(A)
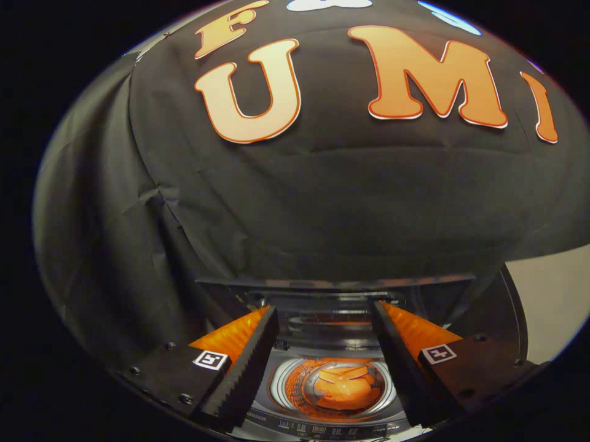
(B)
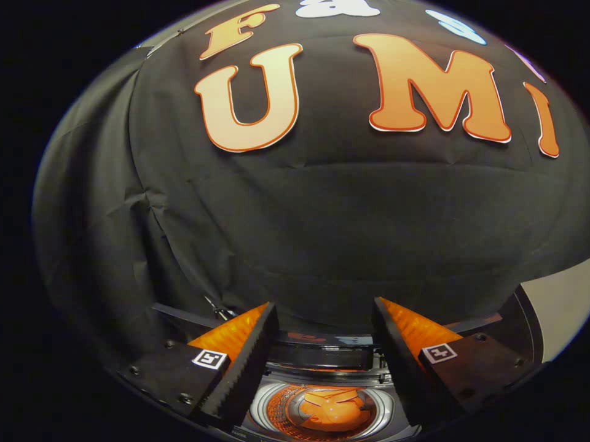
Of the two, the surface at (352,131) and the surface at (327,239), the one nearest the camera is the surface at (352,131).
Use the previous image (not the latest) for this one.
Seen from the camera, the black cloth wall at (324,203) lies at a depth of 57.0 cm.
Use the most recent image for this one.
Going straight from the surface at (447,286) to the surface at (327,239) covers 46.5 cm.
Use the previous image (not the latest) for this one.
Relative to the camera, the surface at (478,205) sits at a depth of 38.9 cm.
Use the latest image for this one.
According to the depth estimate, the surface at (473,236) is 39.2 cm from the camera.
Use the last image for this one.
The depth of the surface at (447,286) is 50.0 cm.
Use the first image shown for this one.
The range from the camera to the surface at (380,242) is 59.5 cm.
